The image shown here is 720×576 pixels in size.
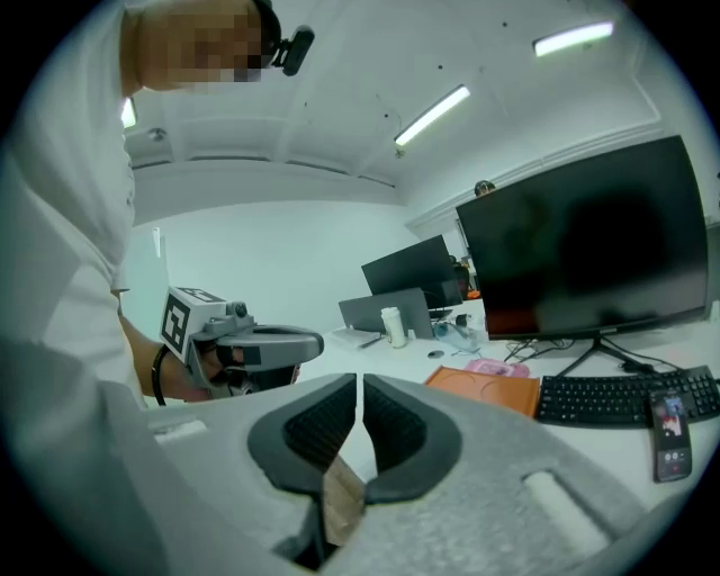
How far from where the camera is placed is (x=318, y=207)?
2.49m

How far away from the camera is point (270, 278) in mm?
1911

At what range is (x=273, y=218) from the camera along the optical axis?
2.05m

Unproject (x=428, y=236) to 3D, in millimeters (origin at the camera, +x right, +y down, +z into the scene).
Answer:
(1604, -1208, 3812)

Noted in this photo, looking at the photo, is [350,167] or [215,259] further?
[350,167]

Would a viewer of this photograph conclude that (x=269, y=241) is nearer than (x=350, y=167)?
Yes

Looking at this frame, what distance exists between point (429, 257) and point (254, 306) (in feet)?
6.12

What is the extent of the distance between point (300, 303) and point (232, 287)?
2.751ft

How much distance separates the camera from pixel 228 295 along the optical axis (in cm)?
161.2

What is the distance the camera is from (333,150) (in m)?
2.56

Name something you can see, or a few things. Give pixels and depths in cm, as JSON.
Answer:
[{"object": "box", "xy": [486, 387], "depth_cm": 28.8}]

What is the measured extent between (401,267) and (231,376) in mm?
954

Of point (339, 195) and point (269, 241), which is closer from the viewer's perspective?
point (269, 241)

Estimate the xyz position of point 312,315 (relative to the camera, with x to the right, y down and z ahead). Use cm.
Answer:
(-63.4, 36.9, 212.6)

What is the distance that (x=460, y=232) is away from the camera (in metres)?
3.27

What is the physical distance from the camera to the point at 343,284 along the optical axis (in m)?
2.48

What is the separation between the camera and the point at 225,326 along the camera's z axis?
166 millimetres

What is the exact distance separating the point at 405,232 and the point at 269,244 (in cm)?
278.3
